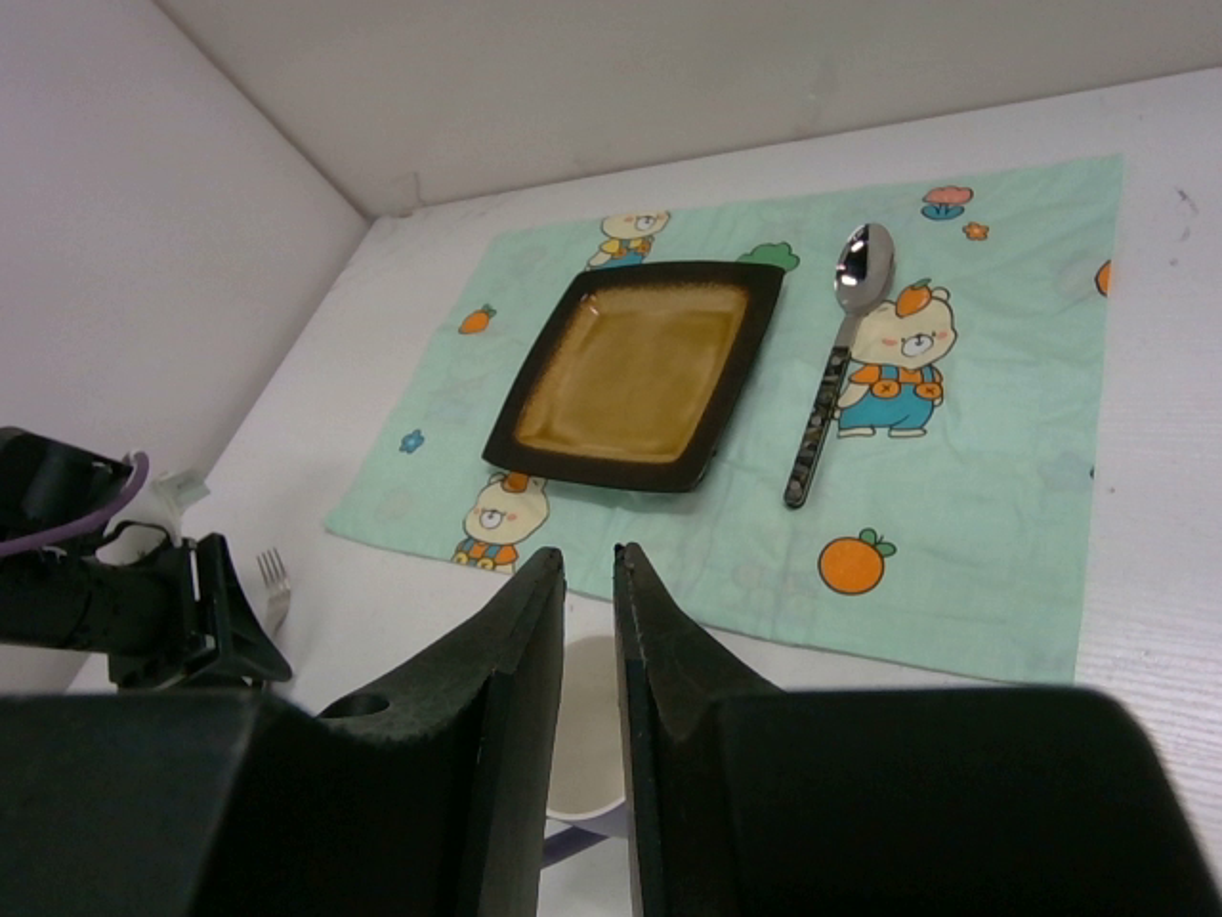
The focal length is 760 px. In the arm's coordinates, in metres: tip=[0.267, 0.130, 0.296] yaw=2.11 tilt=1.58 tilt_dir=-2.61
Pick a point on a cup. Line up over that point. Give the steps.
Cup: pixel (583, 746)
Where the gripper would land: (883, 860)
Offset right in the picture ≈ -0.118 m
Offset up in the picture ≈ 0.051 m
Picture right, in the arm's axes = (cos(yaw), sin(yaw)) = (cos(2.11), sin(2.11)) = (-0.513, 0.858)
Picture up, in the arm's axes = (-sin(yaw), cos(yaw)) = (-0.858, -0.513)
Move = offset right * picture right + offset up * picture up = -0.118 * (-0.513, 0.858) + 0.051 * (-0.858, -0.513) = (0.017, -0.127) m
Target = tip + move = (0.267, 0.130) + (0.017, -0.127) = (0.284, 0.003) m
Distance to move = sqrt(0.017^2 + (-0.127)^2) = 0.128 m
Lined up before the move (within 0.02 m)? 0.128 >= 0.02, so no
